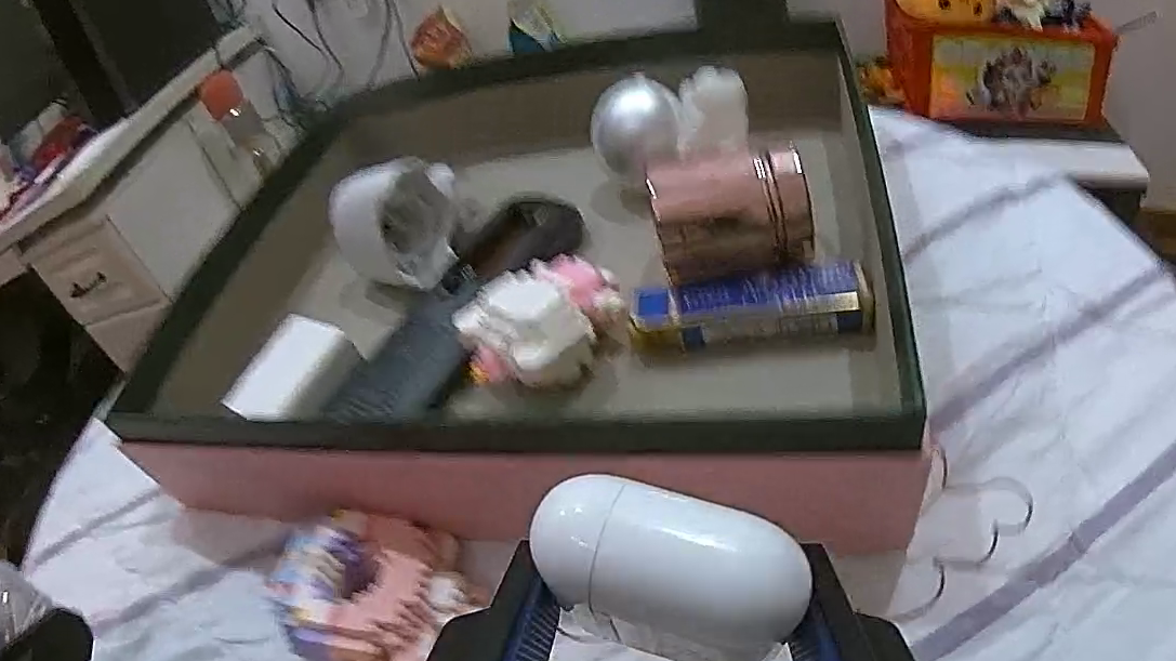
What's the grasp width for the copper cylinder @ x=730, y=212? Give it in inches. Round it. 2 inches
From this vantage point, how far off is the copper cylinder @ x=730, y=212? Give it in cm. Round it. 21 centimeters
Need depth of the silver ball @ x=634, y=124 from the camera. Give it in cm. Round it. 26 centimeters
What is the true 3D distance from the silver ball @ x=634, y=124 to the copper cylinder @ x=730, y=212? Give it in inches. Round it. 3 inches
